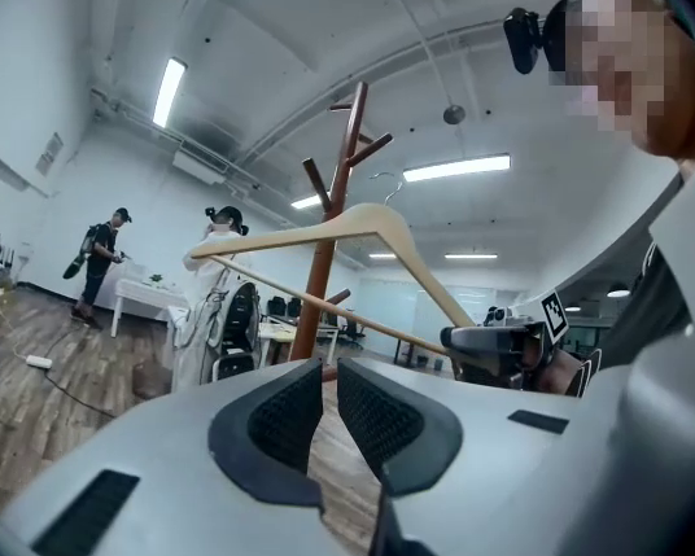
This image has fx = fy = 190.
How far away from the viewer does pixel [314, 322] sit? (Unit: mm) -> Around 292 millimetres.
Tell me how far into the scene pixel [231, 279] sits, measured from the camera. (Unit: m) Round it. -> Around 1.04 metres.
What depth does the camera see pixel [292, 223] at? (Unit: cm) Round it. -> Around 414 centimetres.
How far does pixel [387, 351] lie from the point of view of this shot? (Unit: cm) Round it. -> Around 549 centimetres.
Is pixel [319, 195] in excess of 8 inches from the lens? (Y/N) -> Y.
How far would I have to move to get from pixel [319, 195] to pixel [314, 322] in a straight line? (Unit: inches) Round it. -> Around 8 inches.
